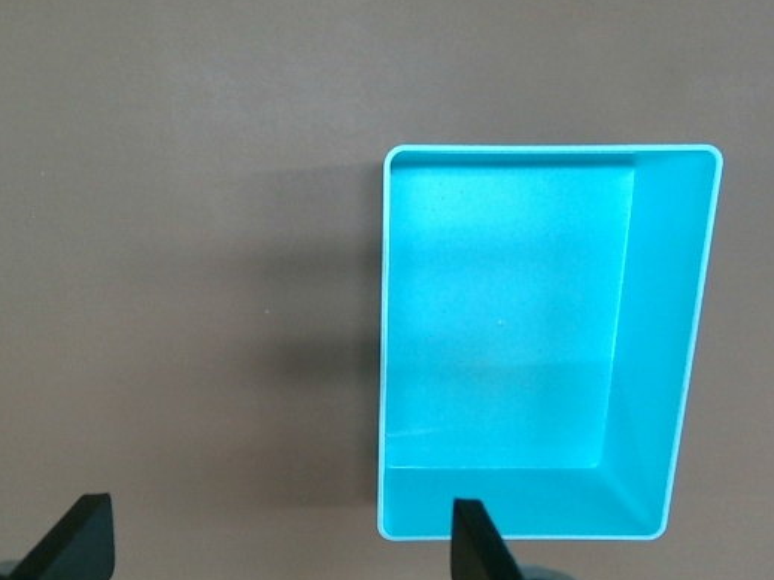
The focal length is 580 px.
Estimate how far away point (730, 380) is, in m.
0.549
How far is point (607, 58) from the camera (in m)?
0.485
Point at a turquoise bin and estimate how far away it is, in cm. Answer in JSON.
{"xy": [546, 267], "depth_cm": 52.5}
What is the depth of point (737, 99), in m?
0.491
